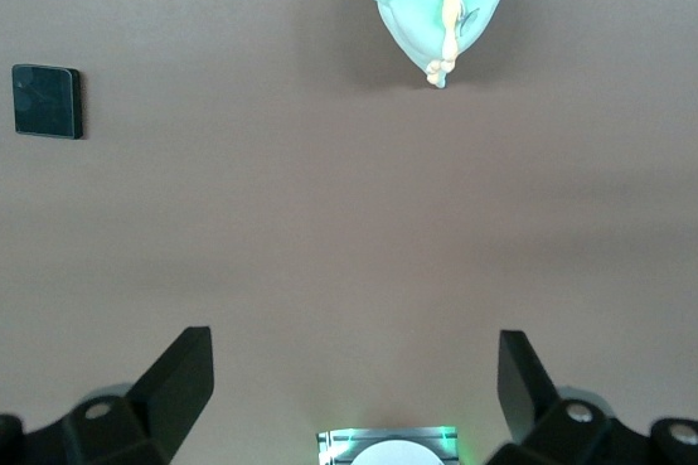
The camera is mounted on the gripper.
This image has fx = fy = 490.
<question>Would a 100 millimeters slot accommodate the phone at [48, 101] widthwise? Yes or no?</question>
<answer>yes</answer>
